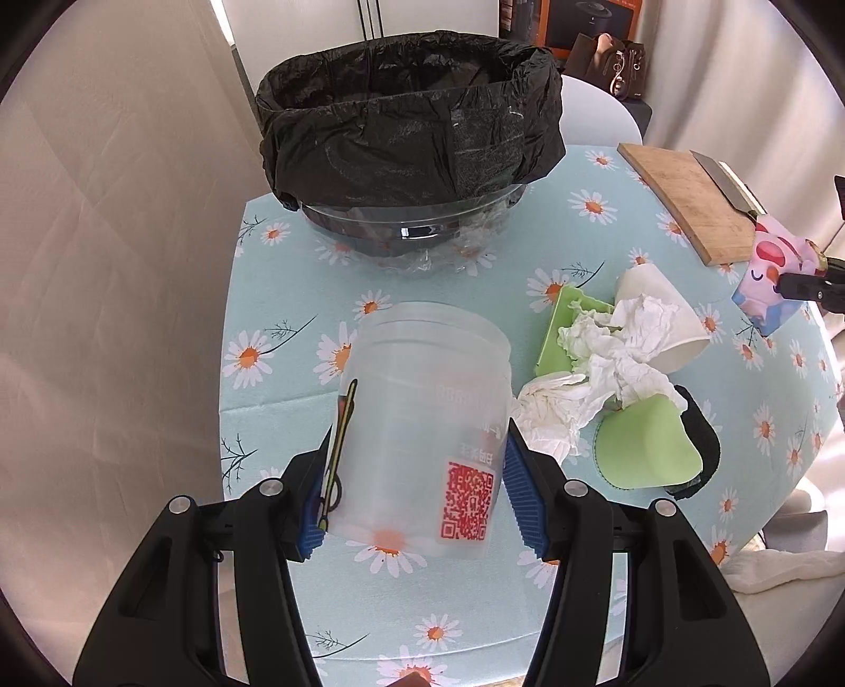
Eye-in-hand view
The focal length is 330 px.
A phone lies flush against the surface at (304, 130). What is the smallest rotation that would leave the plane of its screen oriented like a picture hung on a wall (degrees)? 9°.
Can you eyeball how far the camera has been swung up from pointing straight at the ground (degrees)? 25°.
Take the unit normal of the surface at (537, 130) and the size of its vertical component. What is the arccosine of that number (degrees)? 86°.
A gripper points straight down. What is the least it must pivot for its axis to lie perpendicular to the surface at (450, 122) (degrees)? 86°.
